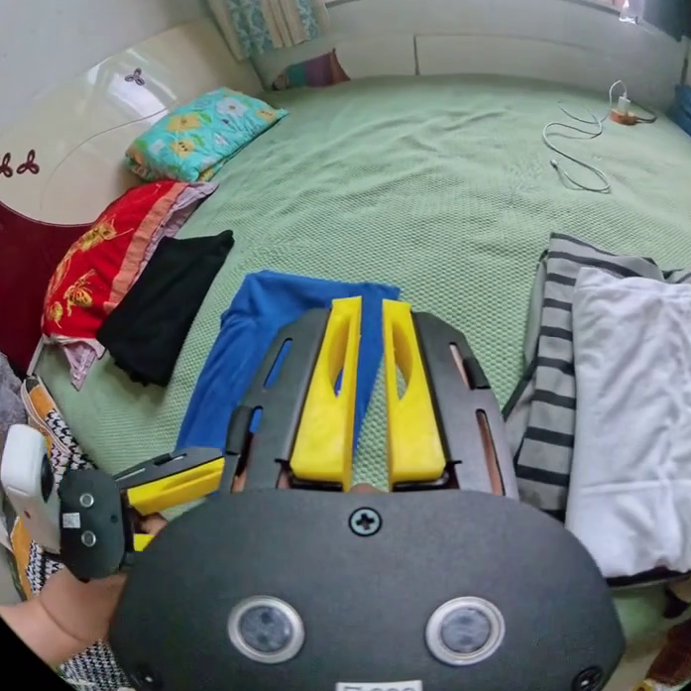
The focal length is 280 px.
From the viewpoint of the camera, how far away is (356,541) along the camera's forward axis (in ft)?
0.152

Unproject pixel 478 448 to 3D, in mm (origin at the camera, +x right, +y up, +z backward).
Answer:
(33, -27, -63)

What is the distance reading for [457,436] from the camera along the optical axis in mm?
66

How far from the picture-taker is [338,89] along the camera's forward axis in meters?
0.874

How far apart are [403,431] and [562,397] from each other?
0.229 meters

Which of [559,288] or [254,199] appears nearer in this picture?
[559,288]

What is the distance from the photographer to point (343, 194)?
0.468 meters

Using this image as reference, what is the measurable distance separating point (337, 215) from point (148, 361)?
40.1cm

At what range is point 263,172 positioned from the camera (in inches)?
24.97

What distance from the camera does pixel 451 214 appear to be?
379 mm

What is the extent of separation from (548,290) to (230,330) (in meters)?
0.402

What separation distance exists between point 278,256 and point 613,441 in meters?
0.501

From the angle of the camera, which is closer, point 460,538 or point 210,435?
point 460,538

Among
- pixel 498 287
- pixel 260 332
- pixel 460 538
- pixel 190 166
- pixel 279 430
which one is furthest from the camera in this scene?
pixel 190 166

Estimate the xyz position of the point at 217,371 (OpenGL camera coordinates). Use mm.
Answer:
(-170, -37, -353)

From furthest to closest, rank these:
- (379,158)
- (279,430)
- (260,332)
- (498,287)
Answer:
(379,158) → (260,332) → (498,287) → (279,430)

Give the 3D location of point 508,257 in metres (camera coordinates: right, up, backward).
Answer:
(0.218, 0.116, -0.320)

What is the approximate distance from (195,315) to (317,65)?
1.350 m

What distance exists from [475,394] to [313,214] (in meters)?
0.473

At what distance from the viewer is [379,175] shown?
1.561 ft

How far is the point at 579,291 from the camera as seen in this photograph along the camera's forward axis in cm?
21.0

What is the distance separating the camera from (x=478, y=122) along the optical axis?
527 millimetres

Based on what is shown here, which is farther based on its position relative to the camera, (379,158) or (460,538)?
(379,158)
